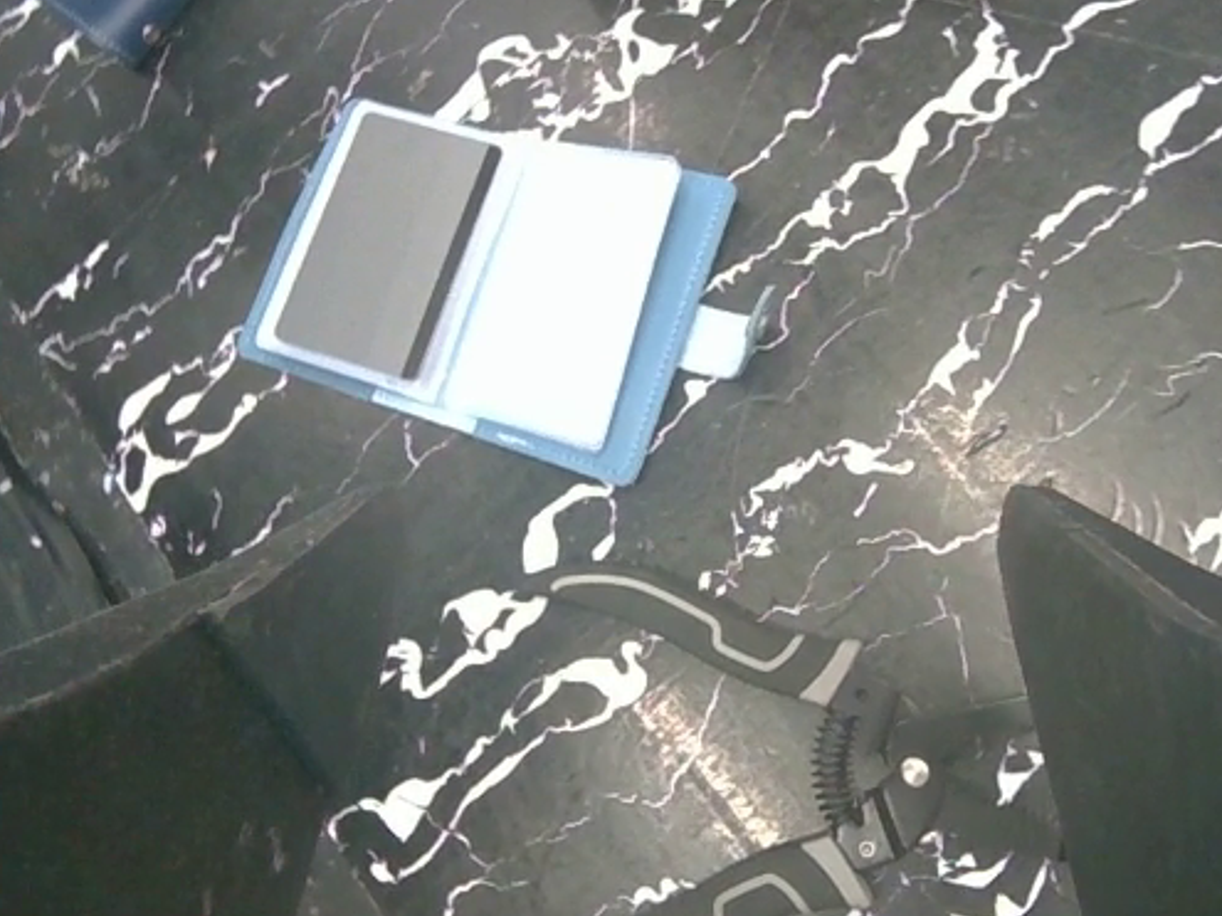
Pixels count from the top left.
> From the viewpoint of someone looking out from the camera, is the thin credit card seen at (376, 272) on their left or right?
Left
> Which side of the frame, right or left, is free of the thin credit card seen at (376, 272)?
Right
